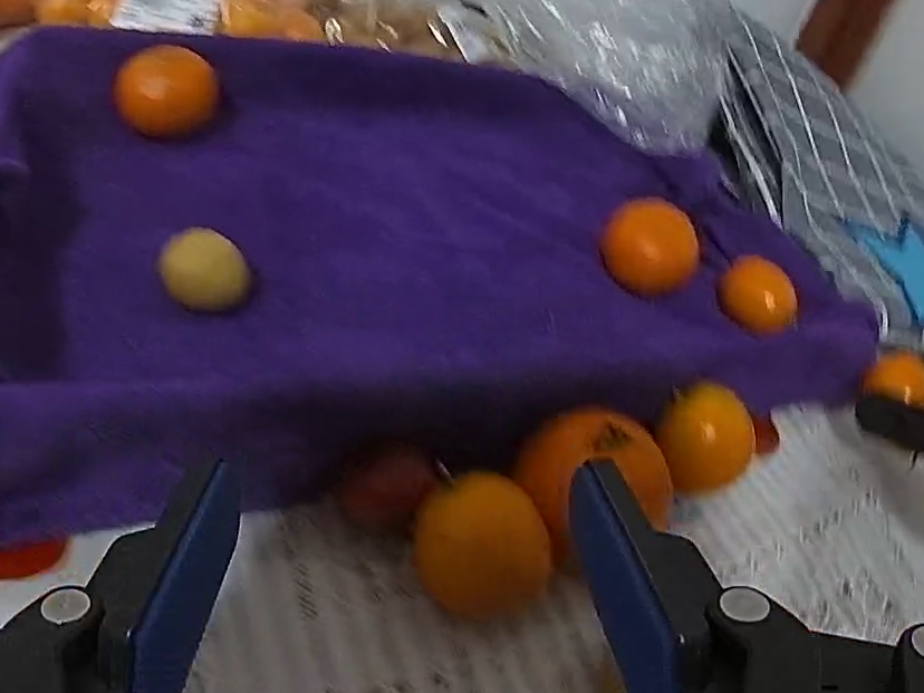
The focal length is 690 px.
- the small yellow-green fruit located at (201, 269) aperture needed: 24 mm.
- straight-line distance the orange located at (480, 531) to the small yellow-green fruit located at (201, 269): 106 mm.
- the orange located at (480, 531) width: 30 mm.
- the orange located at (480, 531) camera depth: 142 mm.
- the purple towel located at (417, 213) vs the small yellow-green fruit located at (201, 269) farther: The purple towel.
